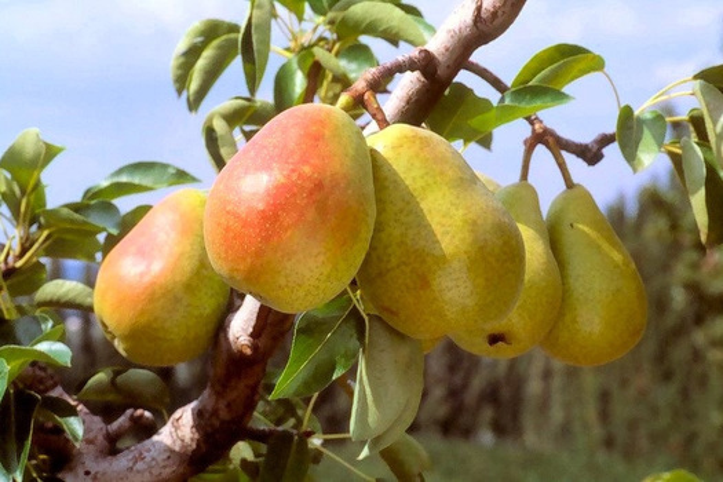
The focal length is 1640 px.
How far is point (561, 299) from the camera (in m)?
0.828
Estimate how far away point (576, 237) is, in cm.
86.0
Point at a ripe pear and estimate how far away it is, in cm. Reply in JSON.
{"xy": [437, 240], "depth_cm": 69.1}
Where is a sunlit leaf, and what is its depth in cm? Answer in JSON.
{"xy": [138, 181], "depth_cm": 94.7}
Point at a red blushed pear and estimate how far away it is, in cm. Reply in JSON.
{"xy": [295, 210], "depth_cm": 67.2}
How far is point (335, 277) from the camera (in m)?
0.676
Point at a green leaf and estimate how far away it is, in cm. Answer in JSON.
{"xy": [386, 387], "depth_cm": 71.6}
